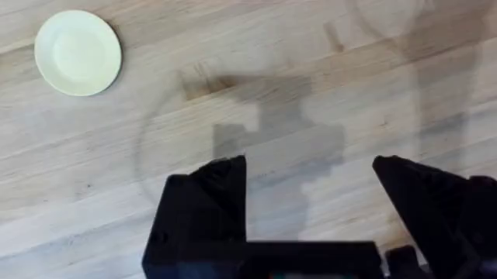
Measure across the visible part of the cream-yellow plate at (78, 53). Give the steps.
Real size ≈ 12.0 cm
Edge pixels: (34, 53), (122, 53)
Size in pixels = 122 − 34 = 88 px
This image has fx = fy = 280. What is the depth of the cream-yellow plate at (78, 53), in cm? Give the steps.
Distance from the camera = focal length × real size / size in pixels = 280 × 12.0 / 88 = 38.2 cm
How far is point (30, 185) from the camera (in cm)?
41.2
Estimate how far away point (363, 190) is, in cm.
43.2
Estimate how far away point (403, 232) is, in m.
0.44
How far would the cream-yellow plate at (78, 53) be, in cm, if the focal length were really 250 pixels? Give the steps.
Distance from the camera = focal length × real size / size in pixels = 250 × 12.0 / 88 = 34.1 cm
